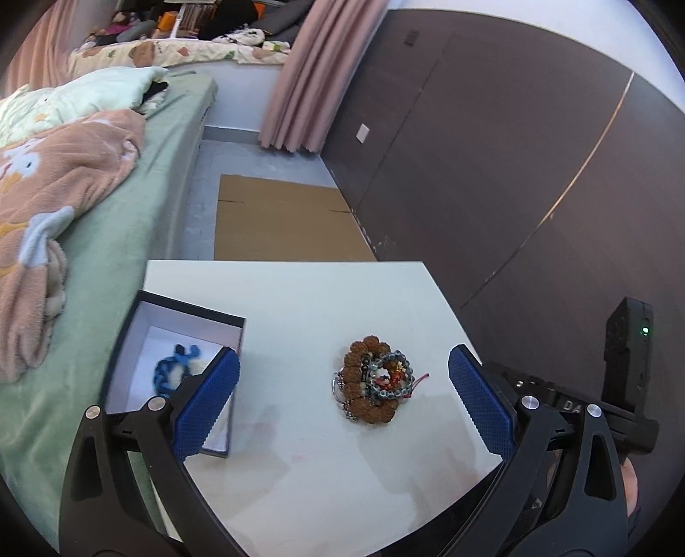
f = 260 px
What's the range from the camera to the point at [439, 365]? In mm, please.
Roughly 332 millimetres from the viewpoint.

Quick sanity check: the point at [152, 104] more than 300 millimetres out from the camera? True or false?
true

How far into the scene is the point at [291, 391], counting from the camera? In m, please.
0.242 metres from the camera.

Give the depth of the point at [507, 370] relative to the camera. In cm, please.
That's 16.7 centimetres.

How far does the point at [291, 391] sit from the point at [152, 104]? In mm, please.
About 870 millimetres apart.

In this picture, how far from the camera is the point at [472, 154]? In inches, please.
28.9 inches from the camera.

